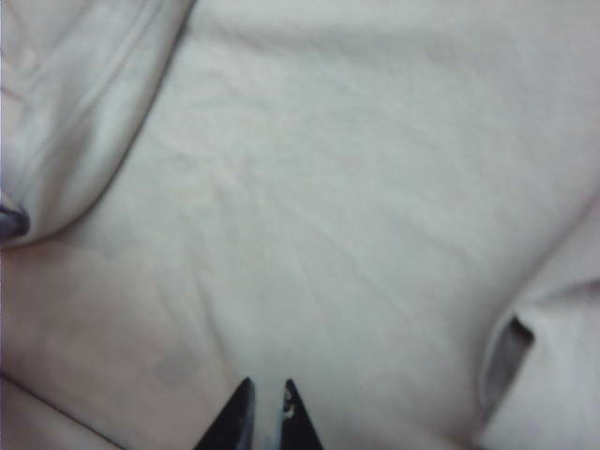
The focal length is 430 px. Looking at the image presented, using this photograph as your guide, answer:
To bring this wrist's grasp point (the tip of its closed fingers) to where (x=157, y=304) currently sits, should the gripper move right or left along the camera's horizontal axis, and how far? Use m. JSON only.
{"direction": "left", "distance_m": 0.062}

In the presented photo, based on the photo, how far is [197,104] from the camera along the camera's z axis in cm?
20.0

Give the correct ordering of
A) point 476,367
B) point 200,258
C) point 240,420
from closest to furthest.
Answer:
point 240,420
point 476,367
point 200,258

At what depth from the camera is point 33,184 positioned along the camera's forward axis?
0.690ft

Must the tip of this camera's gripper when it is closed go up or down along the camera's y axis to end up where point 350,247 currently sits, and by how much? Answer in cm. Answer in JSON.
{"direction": "up", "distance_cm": 2.8}

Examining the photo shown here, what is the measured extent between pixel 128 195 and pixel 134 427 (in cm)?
11.4

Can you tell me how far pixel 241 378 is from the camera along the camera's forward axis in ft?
0.59

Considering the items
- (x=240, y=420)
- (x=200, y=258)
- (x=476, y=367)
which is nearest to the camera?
(x=240, y=420)

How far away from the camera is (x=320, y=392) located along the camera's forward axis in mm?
163

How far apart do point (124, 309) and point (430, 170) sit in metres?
0.16

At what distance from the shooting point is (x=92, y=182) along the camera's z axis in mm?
214

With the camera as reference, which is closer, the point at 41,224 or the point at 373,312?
the point at 373,312

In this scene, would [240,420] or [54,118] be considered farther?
[54,118]

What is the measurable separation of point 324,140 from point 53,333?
7.45 inches

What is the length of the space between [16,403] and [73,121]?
168 mm

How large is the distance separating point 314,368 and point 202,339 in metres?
0.06

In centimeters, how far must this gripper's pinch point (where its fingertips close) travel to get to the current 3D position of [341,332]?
6.8

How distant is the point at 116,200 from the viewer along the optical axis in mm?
222

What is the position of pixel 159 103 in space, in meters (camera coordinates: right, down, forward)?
(-0.072, -0.059, 0.211)

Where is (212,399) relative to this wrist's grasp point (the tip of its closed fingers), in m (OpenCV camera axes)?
(-0.032, 0.039, 0.090)

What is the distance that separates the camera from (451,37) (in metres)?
0.15

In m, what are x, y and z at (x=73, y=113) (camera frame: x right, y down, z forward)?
(-0.106, -0.050, 0.196)

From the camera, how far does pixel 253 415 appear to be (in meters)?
0.18

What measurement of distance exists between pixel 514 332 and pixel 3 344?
0.28 metres

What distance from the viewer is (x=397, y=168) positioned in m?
0.15

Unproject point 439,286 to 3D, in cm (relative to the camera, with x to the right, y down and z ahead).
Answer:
(4.5, 2.1, 14.5)
